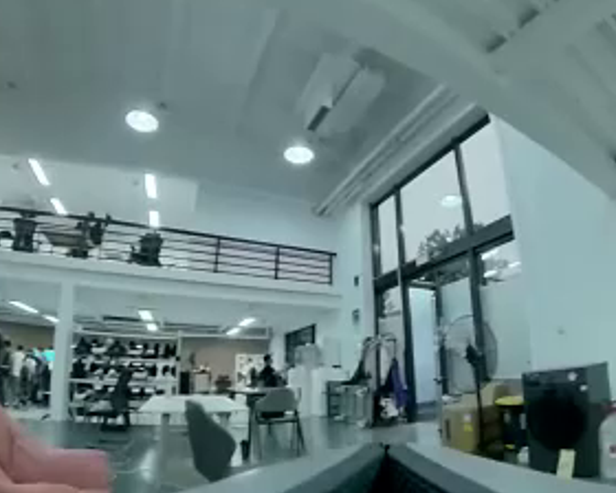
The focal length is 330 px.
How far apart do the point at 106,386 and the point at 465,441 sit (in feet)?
19.25

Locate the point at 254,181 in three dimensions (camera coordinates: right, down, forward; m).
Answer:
(-1.177, -1.407, 7.310)

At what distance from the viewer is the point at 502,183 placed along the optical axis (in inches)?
156.47

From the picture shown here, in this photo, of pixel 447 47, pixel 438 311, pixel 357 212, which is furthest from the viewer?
pixel 357 212

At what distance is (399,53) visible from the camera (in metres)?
1.43

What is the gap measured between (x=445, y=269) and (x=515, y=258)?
1250 mm

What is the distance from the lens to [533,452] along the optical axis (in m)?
1.91

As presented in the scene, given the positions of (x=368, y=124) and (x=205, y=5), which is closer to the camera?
(x=205, y=5)

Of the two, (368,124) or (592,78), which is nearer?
(592,78)

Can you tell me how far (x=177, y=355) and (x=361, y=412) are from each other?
11.456 ft

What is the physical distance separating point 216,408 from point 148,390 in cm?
464.8

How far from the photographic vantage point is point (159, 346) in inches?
233.70

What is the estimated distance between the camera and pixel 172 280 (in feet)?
19.75

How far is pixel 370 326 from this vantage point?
6.07 metres

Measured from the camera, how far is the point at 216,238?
6780 mm

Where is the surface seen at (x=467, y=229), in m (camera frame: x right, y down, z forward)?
(2.247, -0.273, 4.367)

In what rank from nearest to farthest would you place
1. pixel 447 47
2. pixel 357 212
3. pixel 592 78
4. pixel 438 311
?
pixel 447 47 < pixel 592 78 < pixel 438 311 < pixel 357 212

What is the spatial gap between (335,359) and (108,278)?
459.3 centimetres

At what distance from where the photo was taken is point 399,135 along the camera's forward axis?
5.26 metres

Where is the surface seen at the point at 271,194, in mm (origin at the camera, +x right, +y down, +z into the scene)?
(-813, -1150, 7493)

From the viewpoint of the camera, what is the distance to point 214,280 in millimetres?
6264

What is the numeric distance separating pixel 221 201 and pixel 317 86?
3.35 m

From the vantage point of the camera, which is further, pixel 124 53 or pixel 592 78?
pixel 124 53
